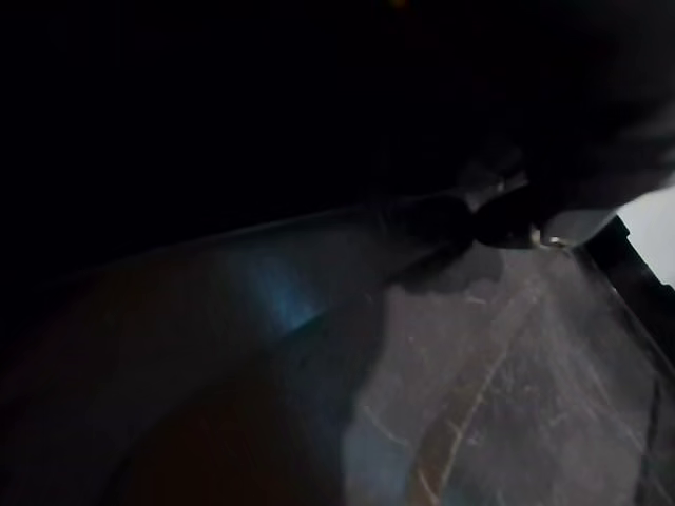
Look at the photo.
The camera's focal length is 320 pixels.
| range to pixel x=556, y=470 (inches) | 3.4 |
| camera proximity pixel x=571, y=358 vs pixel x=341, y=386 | pixel x=341, y=386 |
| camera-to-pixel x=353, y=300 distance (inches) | 2.9 |
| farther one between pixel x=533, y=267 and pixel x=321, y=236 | pixel x=533, y=267 |
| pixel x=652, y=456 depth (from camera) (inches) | 4.2 |
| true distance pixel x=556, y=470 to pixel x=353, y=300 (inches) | 2.9 |
